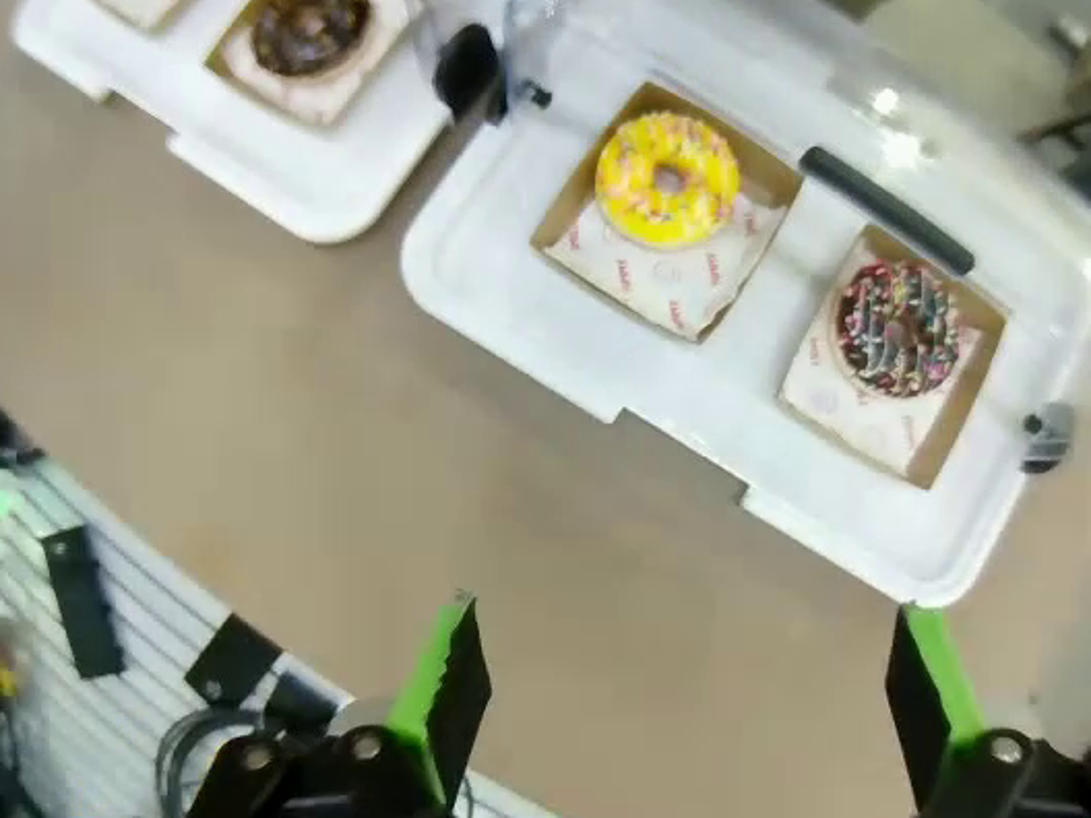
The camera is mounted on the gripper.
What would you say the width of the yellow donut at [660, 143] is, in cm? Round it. 9
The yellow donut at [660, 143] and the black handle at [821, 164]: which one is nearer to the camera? black handle
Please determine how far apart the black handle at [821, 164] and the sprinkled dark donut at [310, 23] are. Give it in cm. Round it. 39
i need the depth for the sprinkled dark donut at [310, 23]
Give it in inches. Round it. 18
